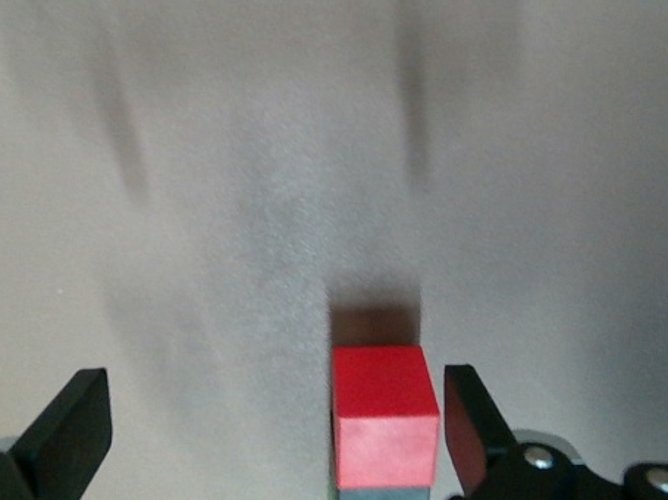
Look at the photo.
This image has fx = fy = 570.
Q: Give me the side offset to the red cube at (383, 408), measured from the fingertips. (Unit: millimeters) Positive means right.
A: +34
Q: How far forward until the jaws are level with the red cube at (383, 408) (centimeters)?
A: 2.1
